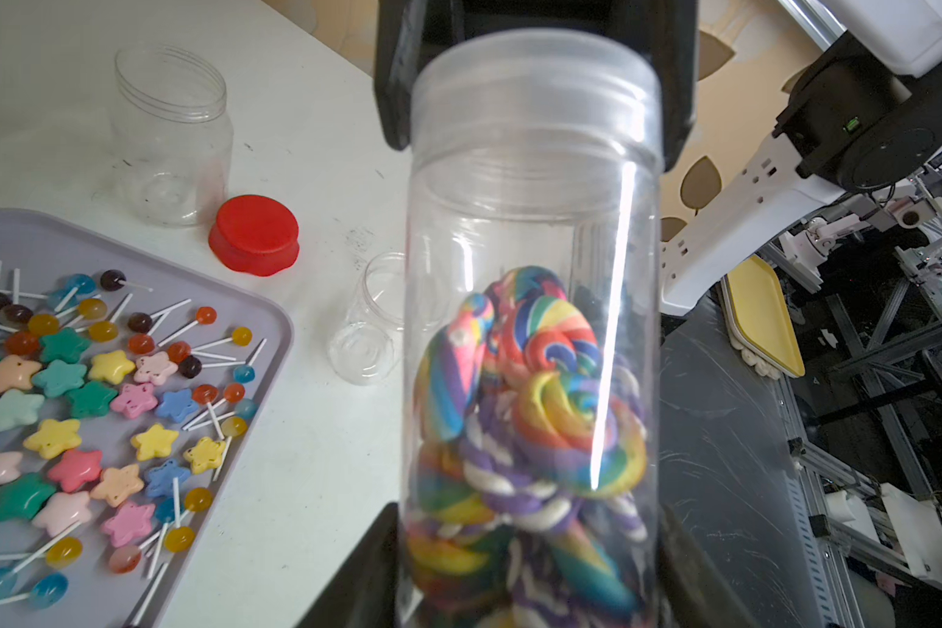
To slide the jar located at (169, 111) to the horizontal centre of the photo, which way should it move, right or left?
right

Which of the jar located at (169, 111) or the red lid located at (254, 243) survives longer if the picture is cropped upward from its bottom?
the jar

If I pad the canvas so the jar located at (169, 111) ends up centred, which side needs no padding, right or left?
right

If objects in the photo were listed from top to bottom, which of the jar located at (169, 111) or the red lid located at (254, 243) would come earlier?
the jar

